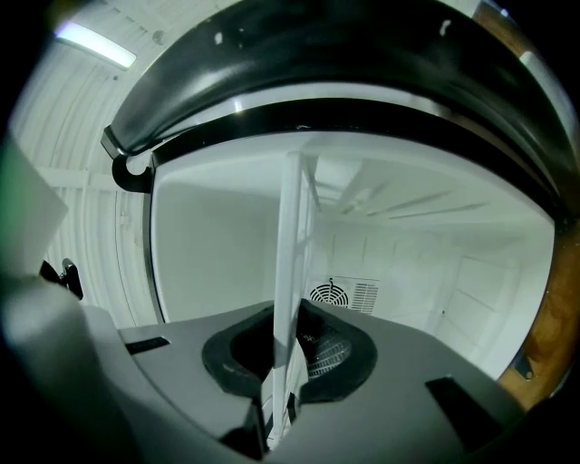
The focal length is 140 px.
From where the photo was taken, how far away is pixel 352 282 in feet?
0.775

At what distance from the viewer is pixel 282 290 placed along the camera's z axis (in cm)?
7.1

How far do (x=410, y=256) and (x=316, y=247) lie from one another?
18.3cm

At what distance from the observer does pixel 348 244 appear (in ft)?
0.777

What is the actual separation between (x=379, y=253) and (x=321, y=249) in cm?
10.9

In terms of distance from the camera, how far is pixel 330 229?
244 mm

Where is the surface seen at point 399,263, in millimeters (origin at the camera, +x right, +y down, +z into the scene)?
(202, 59, 214)

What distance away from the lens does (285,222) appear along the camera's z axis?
0.068 meters

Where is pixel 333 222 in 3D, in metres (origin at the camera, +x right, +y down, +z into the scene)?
(0.077, -0.017, 0.242)

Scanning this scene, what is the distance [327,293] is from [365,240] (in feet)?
0.399

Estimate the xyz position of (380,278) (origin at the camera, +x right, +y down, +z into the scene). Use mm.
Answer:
(167, 89, 224)

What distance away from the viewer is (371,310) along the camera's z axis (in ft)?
0.747

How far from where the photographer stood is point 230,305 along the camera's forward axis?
0.254m

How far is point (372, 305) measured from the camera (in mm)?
227

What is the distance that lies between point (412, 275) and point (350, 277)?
0.129 meters

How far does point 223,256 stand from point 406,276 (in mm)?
358

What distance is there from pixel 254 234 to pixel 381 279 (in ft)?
0.836

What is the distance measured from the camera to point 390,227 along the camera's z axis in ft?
0.705
